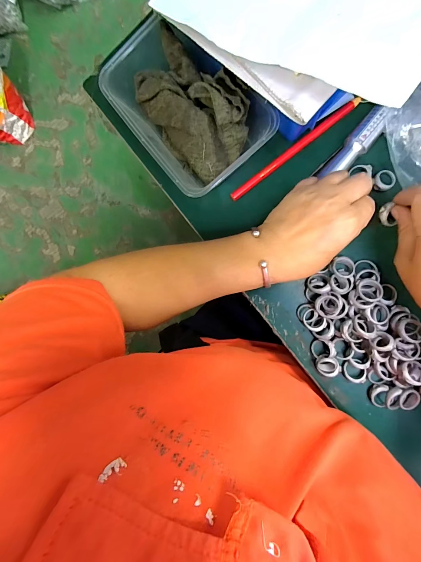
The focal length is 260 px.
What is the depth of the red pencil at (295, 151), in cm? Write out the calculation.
Edge pixels: (231, 199), (360, 98)
True size across the line of sight ~ 17.5 cm
Size in the image = sqrt((360 - 231)**2 + (199 - 98)**2) = 164 px
Distance from the camera = focal length * true size / size in the image = 260 * 17.5 / 164 = 27.7 cm
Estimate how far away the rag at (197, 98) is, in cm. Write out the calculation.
Edge pixels: (138, 72), (230, 165)
True size across the line of sight ~ 12.9 cm
Size in the image = sqrt((230 - 138)**2 + (165 - 72)**2) = 131 px
Distance from the camera = focal length * true size / size in the image = 260 * 12.9 / 131 = 25.6 cm
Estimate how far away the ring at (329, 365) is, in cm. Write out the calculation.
Edge pixels: (315, 366), (340, 366)
True size across the line of sight ~ 2.7 cm
Size in the image = 340 - 315 = 25 px
Distance from the camera = focal length * true size / size in the image = 260 * 2.7 / 25 = 28.1 cm
